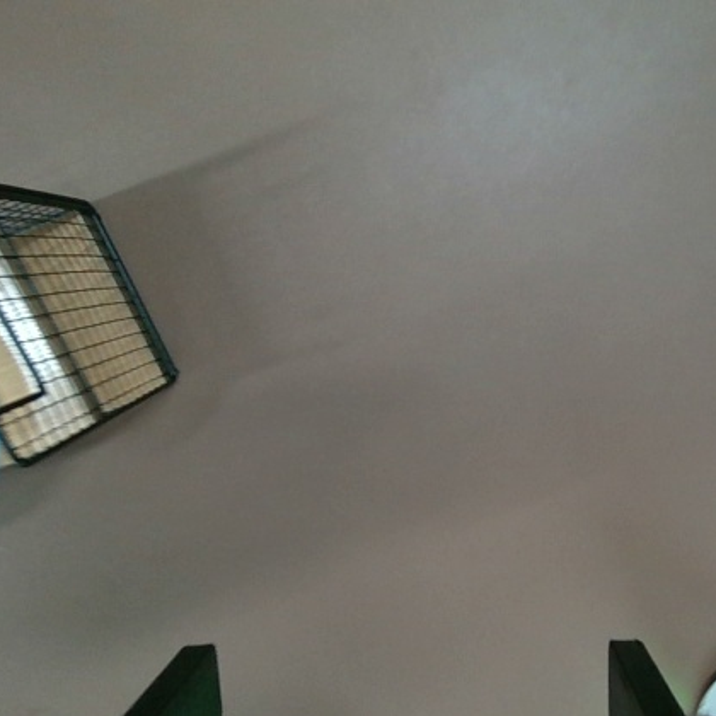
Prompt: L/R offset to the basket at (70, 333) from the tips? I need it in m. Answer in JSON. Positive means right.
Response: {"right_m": -0.250}

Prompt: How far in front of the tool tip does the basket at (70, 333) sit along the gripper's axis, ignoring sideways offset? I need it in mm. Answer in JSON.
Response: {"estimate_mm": 296}

